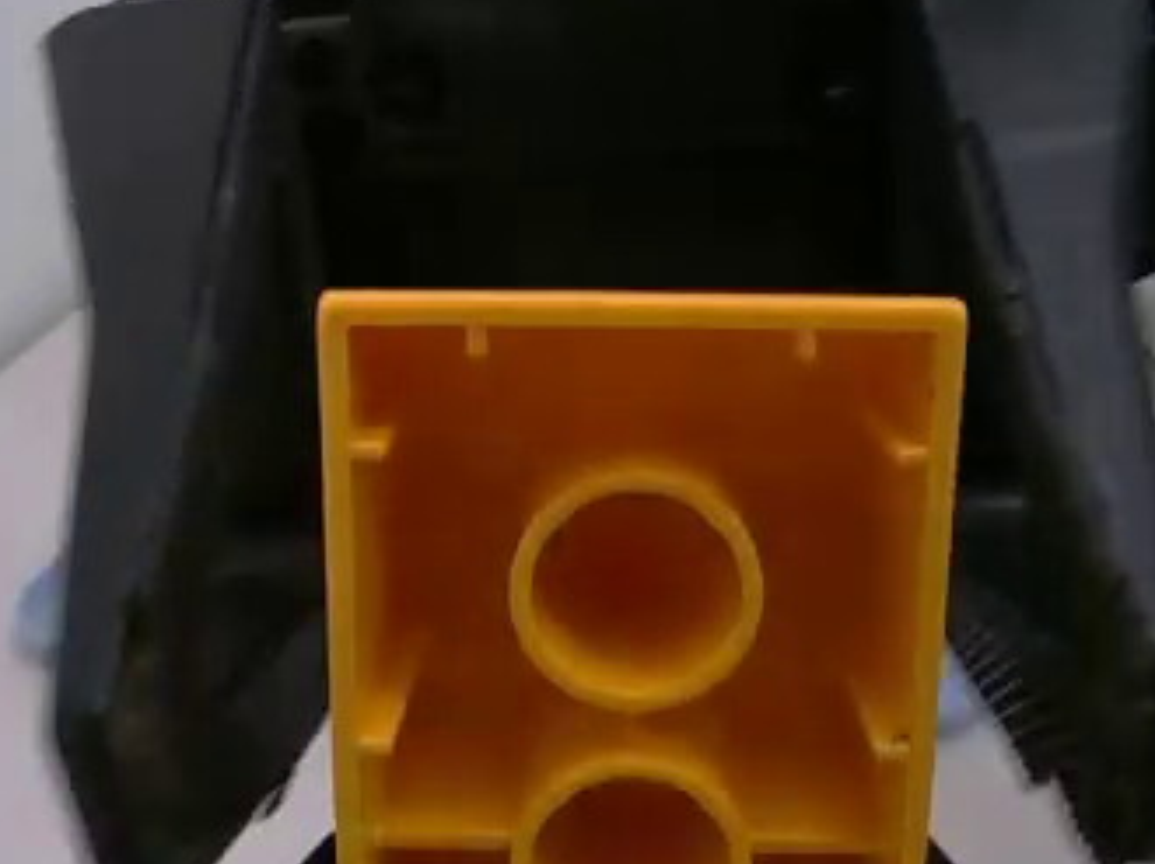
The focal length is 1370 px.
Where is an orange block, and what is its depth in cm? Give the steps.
Pixel: (638, 522)
Endpoints: (337, 766), (929, 766)
Span in pixels = 929 - 337 = 592 px
Actual span: about 3.2 cm
Distance = focal length * actual span / span in pixels = 1370 * 3.2 / 592 = 7.4 cm
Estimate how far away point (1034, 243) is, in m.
0.09
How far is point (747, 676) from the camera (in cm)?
8.2
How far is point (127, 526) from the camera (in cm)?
7.8
